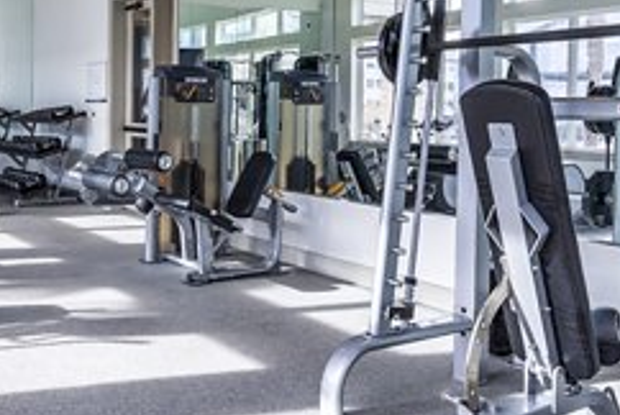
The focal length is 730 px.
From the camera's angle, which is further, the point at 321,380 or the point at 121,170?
the point at 121,170

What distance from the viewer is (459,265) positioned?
3.04m

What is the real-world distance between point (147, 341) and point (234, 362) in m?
0.46

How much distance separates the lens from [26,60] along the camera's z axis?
9.24 meters

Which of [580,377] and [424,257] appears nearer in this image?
[580,377]

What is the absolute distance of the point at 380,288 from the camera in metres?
2.70

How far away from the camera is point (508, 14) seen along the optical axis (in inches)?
175

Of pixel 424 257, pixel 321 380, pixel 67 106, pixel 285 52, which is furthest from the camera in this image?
pixel 67 106

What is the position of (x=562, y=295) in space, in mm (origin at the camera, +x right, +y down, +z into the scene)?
(635, 218, 2177)

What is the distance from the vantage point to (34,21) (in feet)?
30.2

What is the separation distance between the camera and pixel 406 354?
357cm

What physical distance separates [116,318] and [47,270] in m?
1.20

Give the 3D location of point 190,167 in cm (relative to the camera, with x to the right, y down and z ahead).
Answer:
(-91, -30, 546)

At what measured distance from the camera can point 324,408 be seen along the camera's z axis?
8.95 ft

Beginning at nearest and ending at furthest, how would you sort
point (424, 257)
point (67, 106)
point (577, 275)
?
point (577, 275), point (424, 257), point (67, 106)

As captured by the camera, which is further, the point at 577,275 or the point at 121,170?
the point at 121,170

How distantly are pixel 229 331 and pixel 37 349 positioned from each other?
0.94 meters

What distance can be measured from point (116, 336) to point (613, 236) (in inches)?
93.5

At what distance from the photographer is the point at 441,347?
3.71m

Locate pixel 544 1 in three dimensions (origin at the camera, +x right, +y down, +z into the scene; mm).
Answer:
(1255, -1165, 4357)

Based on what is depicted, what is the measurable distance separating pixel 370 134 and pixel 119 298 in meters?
2.07

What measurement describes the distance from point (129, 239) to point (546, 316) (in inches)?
171

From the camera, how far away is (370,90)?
16.9 feet
